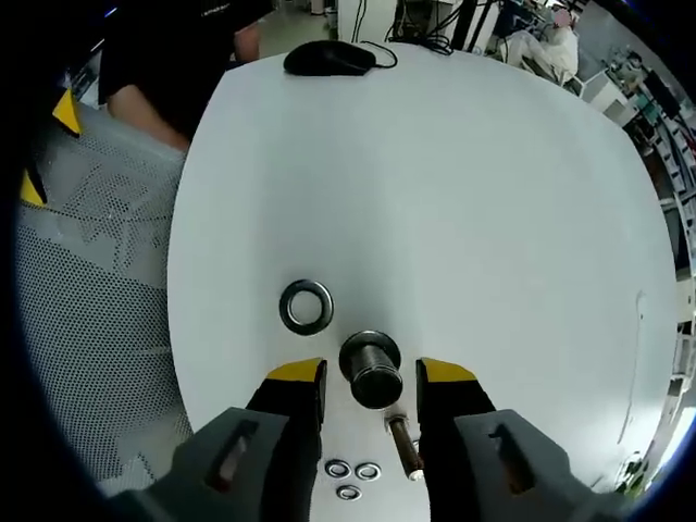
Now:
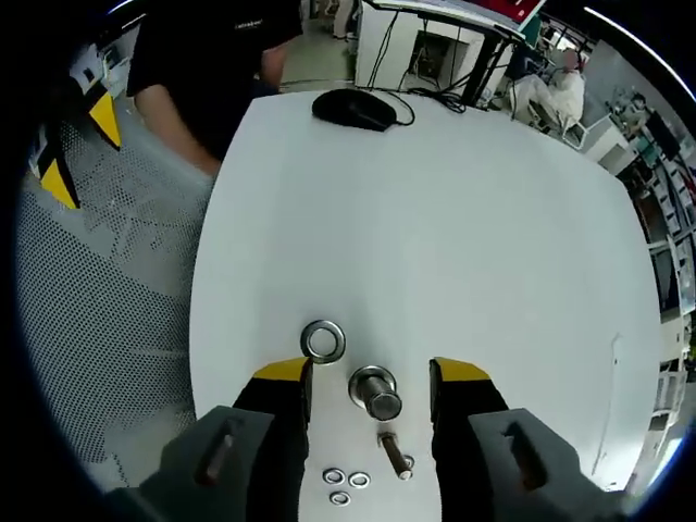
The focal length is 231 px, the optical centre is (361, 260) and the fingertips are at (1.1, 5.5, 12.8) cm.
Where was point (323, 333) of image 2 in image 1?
[306, 295]
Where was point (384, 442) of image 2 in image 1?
[392, 426]
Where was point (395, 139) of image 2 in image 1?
[376, 84]
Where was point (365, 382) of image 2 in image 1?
[360, 352]
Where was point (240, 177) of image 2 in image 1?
[212, 144]
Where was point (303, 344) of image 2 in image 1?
[283, 309]
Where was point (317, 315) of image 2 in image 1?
[299, 275]
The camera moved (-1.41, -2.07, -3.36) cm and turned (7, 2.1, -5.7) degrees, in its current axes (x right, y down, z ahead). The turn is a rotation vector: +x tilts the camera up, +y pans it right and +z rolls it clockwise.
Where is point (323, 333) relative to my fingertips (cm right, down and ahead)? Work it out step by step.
In image 1: (306, 295)
Lens distortion: small
With the camera's turn undone = (306, 295) rotated by (-7, -2.1, 5.7) degrees = (291, 319)
Shift in x = 291 - 323 = -32 px
Pixels from centre = 291 - 361 = -70 px
Depth = (focal length × move right - pixels from centre × move ahead) / shift = (231 × (-1.41) - (-70) × (-3.36)) / (-32) = (-325.71 - 235.2) / (-32) = -560.91 / (-32) = 17.5 cm
Right of the camera ≈ -3.0 cm
Down from the camera ≈ 5.8 cm
From the fingertips = (right, down, depth) - fingertips = (-3.0, 5.8, 17.5) - (1.1, 5.5, 12.8) = (-4.1, 0.3, 4.7) cm
Would the fingertips close on that exact spot? no
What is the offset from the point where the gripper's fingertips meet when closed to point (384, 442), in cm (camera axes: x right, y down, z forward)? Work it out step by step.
In image 1: (392, 426)
Lens distortion: too large to triangulate
Depth ≈ 14.0 cm
Right of the camera ≈ 1.8 cm
Down from the camera ≈ 14.4 cm
From the fingertips = (right, down, depth) - fingertips = (1.8, 14.4, 14.0) - (1.1, 5.5, 12.8) = (0.7, 8.9, 1.2) cm
Would the fingertips close on that exact spot? no
